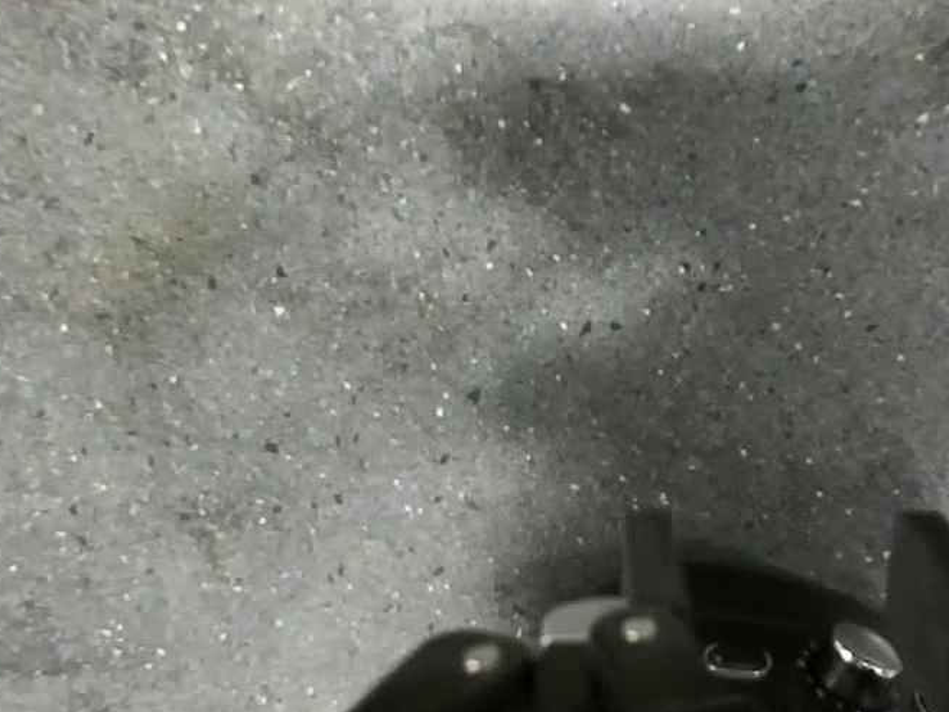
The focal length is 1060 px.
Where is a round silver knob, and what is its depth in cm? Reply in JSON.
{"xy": [858, 659], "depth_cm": 31.4}
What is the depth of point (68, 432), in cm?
36.4
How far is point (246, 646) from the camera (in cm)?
40.4
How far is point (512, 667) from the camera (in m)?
0.12
